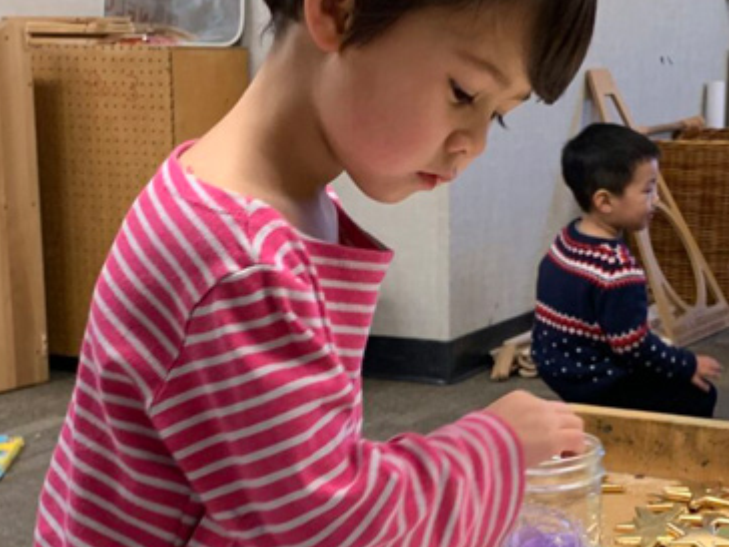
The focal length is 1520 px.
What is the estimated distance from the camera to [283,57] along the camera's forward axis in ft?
3.11

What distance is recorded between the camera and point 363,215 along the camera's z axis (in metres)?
4.11

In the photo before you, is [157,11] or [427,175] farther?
[157,11]

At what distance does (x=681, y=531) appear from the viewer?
1.21 meters

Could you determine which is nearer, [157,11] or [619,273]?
[619,273]

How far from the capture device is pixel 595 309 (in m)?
3.03

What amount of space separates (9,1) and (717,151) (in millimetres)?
2262

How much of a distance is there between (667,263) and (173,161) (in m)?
4.15

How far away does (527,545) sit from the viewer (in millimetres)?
1096

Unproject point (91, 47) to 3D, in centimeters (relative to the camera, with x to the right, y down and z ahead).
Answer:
(-73, -61, 415)

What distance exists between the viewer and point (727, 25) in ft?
19.6

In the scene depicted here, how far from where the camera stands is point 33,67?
426cm

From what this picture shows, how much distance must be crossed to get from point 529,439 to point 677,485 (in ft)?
1.42

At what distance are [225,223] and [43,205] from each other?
11.8ft

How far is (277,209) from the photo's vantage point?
92cm

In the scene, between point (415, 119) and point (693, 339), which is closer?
point (415, 119)

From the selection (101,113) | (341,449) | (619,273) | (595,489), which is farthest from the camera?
(101,113)

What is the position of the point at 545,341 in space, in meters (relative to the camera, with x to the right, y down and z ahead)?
(0.38, 0.14, 3.13)

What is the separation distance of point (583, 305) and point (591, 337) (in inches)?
2.6

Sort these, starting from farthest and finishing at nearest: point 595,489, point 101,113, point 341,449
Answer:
point 101,113 > point 595,489 > point 341,449

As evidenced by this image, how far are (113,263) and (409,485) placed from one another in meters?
0.21

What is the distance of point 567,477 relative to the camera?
44.8 inches

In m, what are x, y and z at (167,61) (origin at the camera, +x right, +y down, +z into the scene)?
(-0.51, -0.55, 3.99)
